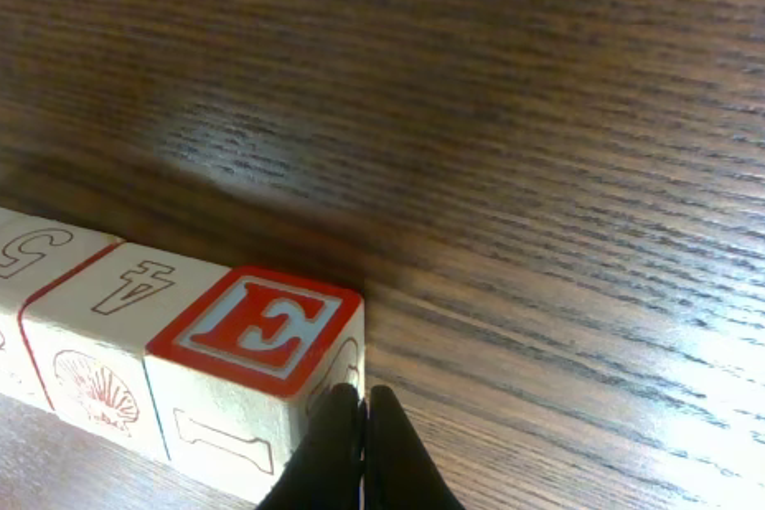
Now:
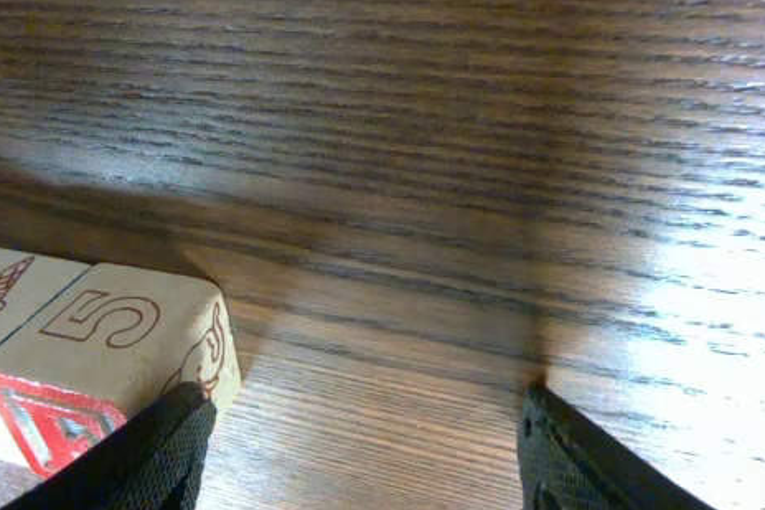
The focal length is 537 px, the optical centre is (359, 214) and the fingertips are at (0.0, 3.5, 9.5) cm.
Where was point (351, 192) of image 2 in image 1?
[443, 244]
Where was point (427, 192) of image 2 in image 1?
[513, 255]
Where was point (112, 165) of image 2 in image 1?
[223, 184]
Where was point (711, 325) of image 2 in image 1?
[757, 416]
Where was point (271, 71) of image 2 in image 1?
[392, 129]
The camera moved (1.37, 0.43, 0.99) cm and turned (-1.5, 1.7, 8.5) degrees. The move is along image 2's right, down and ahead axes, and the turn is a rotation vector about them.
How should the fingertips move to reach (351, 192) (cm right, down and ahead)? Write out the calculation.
In image 1: (443, 244)
Lens distortion: small
Without the rotation = (443, 244) rotated by (1.5, -1.7, -8.5) degrees = (429, 218)
Disparity in x = 429 - 351 = 78 px
Pixels from centre = 429 - 359 = 70 px
Depth = (focal length × move right - pixels from centre × move ahead) / disparity = (537 × 1.37 - 70 × 0.99) / 78 = (735.69 - 69.3) / 78 = 666.39 / 78 = 8.5 cm
Right of the camera = (x - centre x) × depth / focal length = (351 - 359) × 8.5 / 537 = -0.1 cm
Down from the camera = (y - centre y) × depth / focal length = (192 - 214) × 8.5 / 537 = -0.3 cm
Offset = (right, down, depth) - fingertips = (-0.1, -0.3, 8.5) - (0.0, 3.5, 9.5) = (-0.1, -3.8, -1.0) cm
Would the fingertips close on that exact spot? no
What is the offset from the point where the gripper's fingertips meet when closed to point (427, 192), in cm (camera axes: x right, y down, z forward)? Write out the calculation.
In image 1: (513, 255)
Lens distortion: small
Without the rotation = (513, 255) rotated by (1.5, -1.7, -8.5) degrees = (499, 219)
Disparity in x = 499 - 427 = 72 px
Pixels from centre = 499 - 359 = 140 px
Depth = (focal length × move right - pixels from centre × move ahead) / disparity = (537 × 1.37 - 140 × 0.99) / 72 = (735.69 - 138.6) / 72 = 597.09 / 72 = 8.3 cm
Right of the camera = (x - centre x) × depth / focal length = (427 - 359) × 8.3 / 537 = 1.1 cm
Down from the camera = (y - centre y) × depth / focal length = (192 - 214) × 8.3 / 537 = -0.3 cm
Offset = (right, down, depth) - fingertips = (1.1, -0.3, 8.3) - (0.0, 3.5, 9.5) = (1.1, -3.8, -1.2) cm
Would the fingertips close on that exact spot? no
